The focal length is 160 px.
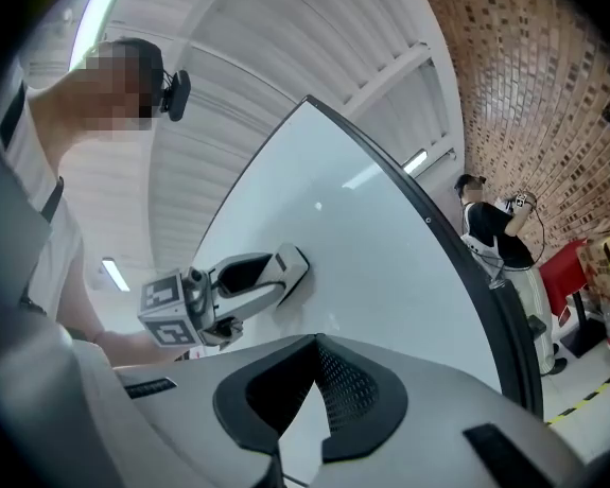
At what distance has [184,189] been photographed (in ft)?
5.560

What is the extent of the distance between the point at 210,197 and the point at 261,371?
2.351 m

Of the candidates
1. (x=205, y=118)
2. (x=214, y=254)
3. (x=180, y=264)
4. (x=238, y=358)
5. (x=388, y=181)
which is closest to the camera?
(x=238, y=358)

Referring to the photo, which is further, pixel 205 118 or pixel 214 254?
pixel 205 118

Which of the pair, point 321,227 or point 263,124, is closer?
point 321,227

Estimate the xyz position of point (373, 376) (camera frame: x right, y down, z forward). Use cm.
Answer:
(3.4, 6.7, 6.2)

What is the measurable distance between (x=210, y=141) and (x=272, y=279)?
185.4 centimetres

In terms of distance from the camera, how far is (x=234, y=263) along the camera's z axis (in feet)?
0.801

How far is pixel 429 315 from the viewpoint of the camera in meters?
0.139

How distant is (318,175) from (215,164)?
1.859 meters

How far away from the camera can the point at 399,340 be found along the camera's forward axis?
0.153 metres

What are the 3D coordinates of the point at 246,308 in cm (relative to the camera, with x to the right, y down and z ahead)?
(-7.9, 8.5, 20.0)

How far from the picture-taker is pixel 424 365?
0.062 m

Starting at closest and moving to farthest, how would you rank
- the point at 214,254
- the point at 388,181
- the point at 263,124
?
the point at 388,181 → the point at 214,254 → the point at 263,124

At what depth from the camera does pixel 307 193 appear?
30.5 centimetres

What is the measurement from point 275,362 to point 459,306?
7.18 inches

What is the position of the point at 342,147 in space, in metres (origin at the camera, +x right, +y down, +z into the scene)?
(0.066, -0.177, 0.266)

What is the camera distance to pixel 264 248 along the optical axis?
1.200 ft

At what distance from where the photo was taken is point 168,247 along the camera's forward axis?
2380 millimetres

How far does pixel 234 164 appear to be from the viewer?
5.621ft

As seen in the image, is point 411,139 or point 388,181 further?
point 411,139

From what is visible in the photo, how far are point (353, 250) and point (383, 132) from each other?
7.876 ft

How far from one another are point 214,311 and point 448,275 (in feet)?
0.929
